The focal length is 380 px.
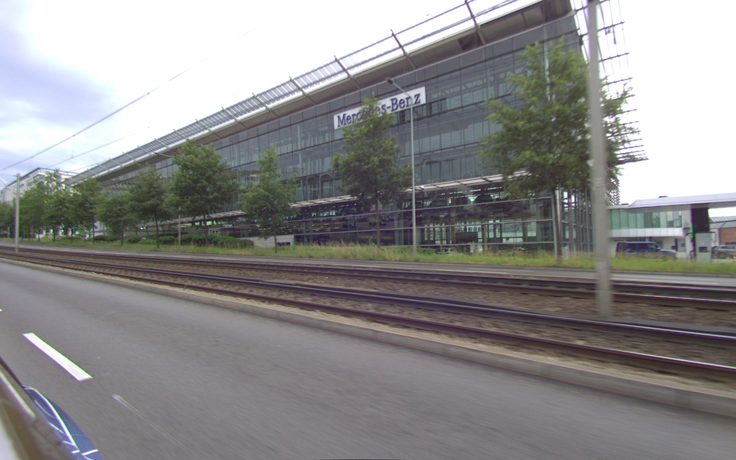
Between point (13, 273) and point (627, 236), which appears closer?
point (13, 273)

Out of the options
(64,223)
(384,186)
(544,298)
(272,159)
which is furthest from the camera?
(64,223)

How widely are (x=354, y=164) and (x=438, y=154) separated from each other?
17649 millimetres

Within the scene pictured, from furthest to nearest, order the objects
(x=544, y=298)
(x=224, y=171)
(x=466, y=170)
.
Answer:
1. (x=224, y=171)
2. (x=466, y=170)
3. (x=544, y=298)

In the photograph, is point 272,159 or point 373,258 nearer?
point 373,258

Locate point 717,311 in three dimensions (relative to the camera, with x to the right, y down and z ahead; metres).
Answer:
(5.99, 1.35, 6.45)

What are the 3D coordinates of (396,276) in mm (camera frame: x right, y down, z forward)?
(1106, 1530, 12439)

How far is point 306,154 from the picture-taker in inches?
2094

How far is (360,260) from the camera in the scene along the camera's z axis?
27712 millimetres

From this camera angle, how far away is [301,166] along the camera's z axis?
172ft

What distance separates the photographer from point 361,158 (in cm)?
2604

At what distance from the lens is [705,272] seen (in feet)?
52.4

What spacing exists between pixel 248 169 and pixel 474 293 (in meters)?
59.1

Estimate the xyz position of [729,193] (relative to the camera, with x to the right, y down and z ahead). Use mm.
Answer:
(23473, -2173, 24444)

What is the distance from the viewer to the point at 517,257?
73.8ft

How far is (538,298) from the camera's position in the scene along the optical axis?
800 centimetres

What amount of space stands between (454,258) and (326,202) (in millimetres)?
26453

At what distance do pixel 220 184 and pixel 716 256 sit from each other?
3885 cm

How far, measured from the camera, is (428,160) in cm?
4134

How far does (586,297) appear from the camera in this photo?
7.78 metres

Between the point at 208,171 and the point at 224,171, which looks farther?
the point at 224,171

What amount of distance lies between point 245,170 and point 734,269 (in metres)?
59.5

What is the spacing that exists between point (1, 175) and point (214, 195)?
61.6ft
